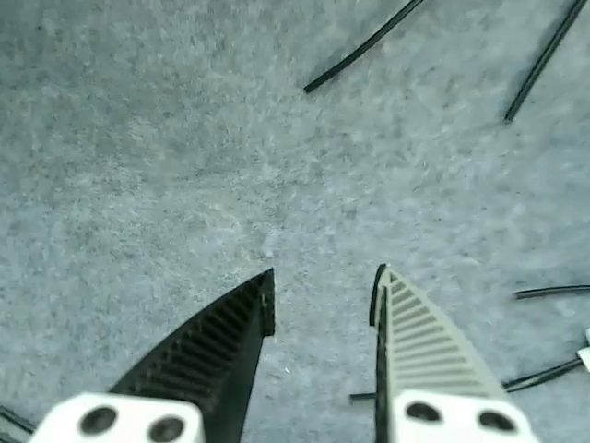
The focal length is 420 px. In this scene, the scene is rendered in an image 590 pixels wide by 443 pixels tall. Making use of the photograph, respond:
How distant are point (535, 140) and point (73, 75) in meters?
0.21

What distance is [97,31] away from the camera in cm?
19.0

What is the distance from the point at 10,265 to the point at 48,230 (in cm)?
3.4

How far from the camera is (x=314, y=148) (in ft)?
0.64

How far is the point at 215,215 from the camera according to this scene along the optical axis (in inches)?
8.31

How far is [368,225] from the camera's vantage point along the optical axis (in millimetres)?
204

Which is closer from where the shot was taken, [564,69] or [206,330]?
[206,330]

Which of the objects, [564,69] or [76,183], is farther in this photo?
[76,183]

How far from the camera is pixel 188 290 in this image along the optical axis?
0.23 metres

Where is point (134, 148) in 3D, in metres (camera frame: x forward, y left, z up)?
(0.204, 0.079, 0.036)

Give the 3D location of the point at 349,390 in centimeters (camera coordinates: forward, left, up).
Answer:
(23.4, -3.1, -9.5)

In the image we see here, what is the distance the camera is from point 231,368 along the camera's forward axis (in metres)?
0.09

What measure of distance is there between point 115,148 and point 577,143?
0.21m

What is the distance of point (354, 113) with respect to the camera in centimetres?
19.0

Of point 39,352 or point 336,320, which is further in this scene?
point 39,352

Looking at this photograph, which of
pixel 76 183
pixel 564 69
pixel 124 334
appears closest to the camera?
pixel 564 69

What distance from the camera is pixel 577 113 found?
0.596ft

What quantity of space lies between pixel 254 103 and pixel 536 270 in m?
0.16

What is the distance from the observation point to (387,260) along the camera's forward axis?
0.685ft

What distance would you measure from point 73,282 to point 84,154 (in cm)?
7.3

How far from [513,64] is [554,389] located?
16.9cm

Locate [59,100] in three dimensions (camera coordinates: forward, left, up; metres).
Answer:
(0.200, 0.113, 0.058)

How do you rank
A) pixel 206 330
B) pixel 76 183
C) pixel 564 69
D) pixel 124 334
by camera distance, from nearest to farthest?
pixel 206 330 → pixel 564 69 → pixel 76 183 → pixel 124 334
